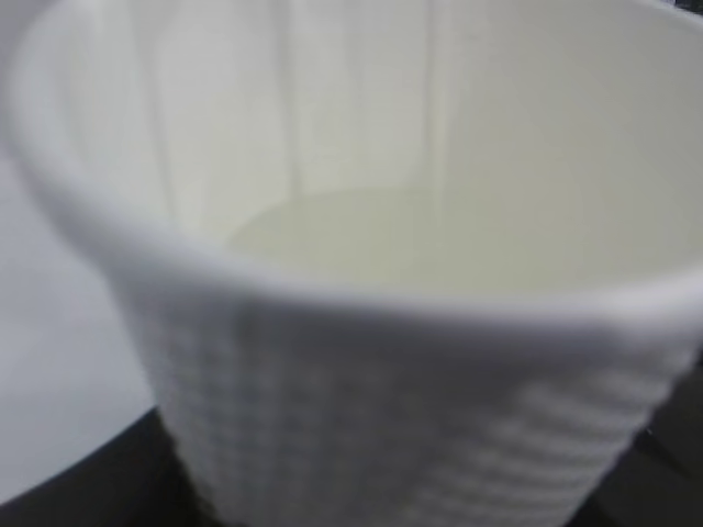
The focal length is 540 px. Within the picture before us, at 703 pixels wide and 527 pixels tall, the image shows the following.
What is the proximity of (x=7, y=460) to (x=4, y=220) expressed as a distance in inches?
12.65

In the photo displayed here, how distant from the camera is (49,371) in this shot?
0.411 meters

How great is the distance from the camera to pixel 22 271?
0.513 m

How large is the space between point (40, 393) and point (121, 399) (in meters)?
0.060

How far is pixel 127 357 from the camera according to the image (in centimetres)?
42.3

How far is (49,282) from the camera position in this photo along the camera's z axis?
500 mm

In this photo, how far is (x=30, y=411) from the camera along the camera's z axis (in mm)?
382

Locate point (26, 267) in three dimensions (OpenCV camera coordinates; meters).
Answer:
(-0.308, 0.020, 0.518)

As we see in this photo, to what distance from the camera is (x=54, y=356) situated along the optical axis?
0.424 m

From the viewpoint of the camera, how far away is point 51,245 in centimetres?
55.0

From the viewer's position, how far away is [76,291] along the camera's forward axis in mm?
490

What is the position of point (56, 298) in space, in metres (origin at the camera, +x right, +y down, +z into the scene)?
(-0.261, 0.046, 0.482)

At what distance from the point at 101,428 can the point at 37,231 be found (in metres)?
0.292

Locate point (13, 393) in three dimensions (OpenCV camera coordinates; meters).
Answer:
(-0.244, 0.107, 0.394)

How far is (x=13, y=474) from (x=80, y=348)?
0.110 metres

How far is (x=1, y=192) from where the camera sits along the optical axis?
633 mm
